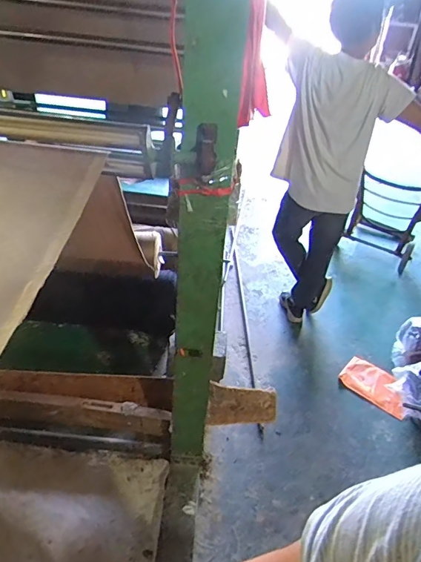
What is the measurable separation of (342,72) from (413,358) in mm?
1494

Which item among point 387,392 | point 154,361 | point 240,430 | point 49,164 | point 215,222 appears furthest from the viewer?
point 154,361

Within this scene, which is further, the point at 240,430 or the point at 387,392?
the point at 387,392

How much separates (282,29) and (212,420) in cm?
181.5

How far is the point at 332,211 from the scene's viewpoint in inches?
93.35

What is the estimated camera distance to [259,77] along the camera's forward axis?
0.885 meters

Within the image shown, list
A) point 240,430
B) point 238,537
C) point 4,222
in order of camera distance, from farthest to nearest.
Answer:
1. point 240,430
2. point 238,537
3. point 4,222

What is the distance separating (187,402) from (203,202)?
748 mm

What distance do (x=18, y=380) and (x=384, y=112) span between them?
1.966m

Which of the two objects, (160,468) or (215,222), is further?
(160,468)

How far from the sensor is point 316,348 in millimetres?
2469

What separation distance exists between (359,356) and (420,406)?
61.8cm

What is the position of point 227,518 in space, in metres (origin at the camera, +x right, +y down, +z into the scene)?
(0.064, 0.917, 1.592)

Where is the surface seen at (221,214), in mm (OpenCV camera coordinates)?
(27, -164, 1020)

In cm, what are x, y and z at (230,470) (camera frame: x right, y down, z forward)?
(8.7, 80.7, 175.7)

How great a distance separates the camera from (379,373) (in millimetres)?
2287

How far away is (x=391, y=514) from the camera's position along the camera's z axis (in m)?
0.217

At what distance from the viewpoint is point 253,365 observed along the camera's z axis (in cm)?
229.2

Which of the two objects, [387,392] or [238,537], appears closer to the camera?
[238,537]

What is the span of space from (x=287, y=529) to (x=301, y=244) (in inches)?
59.94

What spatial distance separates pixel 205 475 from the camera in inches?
67.13

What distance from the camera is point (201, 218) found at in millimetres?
1028

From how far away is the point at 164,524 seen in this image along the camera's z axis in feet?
4.819
